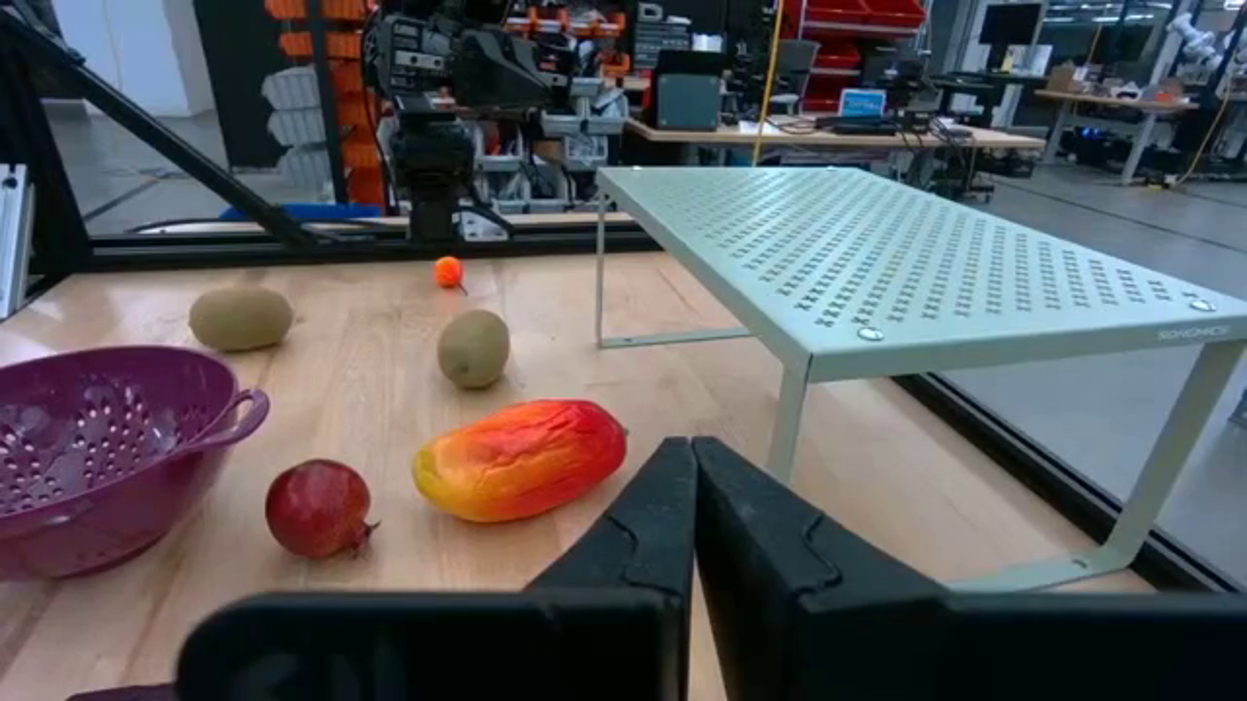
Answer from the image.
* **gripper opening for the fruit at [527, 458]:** 6 centimetres.
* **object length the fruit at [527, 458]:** 11 centimetres.
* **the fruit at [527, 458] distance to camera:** 34 centimetres.
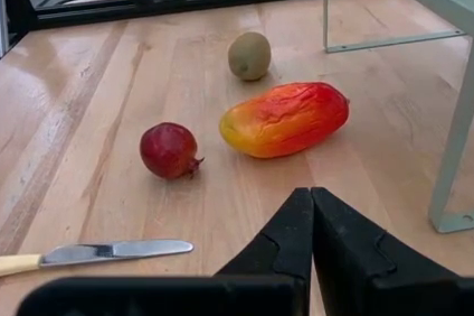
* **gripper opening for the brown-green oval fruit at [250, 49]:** 5 centimetres.
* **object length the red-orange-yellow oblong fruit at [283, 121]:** 11 centimetres.
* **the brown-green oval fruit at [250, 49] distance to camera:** 43 centimetres.
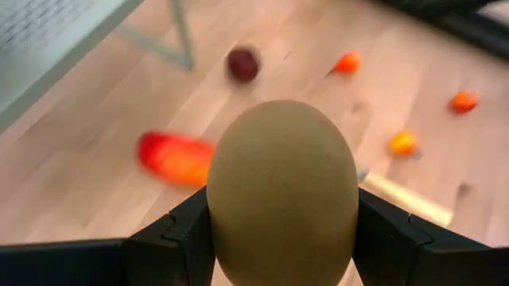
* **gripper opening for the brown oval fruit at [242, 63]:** 4 centimetres.
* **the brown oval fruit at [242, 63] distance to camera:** 34 centimetres.
